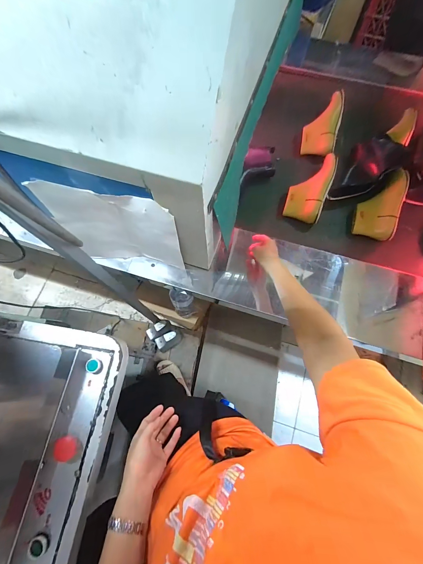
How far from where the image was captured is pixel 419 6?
1293mm

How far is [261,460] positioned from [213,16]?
1.687ft

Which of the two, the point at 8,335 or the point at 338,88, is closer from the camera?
the point at 8,335

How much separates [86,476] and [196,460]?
8.04 inches

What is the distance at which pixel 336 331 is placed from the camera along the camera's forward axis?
1.351 feet

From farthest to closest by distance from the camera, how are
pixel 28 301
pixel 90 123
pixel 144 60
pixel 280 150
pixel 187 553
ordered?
1. pixel 28 301
2. pixel 280 150
3. pixel 90 123
4. pixel 144 60
5. pixel 187 553

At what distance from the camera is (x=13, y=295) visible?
1.53 m

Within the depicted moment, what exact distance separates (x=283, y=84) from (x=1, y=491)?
1412 mm

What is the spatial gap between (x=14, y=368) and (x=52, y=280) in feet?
3.88

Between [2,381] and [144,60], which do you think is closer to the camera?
[144,60]

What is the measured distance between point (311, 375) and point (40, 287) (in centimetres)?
168.0

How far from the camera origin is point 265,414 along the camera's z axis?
4.077 feet

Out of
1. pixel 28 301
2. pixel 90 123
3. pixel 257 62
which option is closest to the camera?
pixel 90 123

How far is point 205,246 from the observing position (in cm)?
58.7

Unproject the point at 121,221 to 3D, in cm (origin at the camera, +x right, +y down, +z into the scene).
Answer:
(-20.4, -13.8, 57.3)

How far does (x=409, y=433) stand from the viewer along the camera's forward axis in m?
0.20

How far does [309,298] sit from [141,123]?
0.41 meters

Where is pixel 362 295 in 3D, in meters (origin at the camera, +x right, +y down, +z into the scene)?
(0.603, 0.056, 1.001)

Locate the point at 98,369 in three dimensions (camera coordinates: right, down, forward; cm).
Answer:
(-23.2, 17.8, 51.3)

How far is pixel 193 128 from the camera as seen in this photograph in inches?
14.02

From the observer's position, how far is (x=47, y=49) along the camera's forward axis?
35.3 centimetres

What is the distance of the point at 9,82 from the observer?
0.39 m

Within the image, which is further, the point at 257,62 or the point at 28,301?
the point at 28,301
